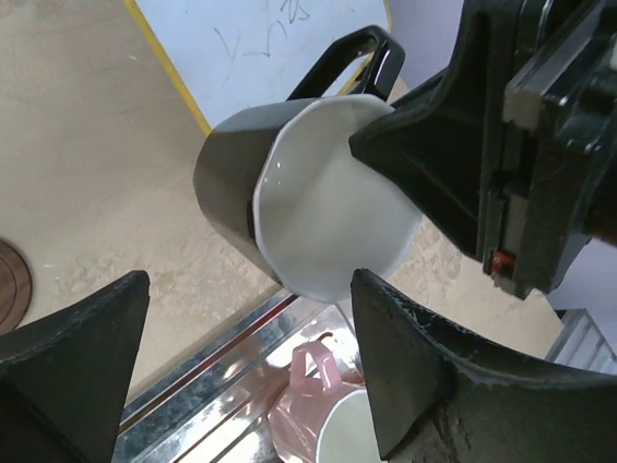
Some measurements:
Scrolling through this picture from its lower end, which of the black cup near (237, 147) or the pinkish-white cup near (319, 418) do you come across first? the pinkish-white cup
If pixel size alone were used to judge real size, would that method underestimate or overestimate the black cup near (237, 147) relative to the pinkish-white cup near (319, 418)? overestimate
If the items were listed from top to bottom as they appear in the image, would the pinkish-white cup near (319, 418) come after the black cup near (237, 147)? yes
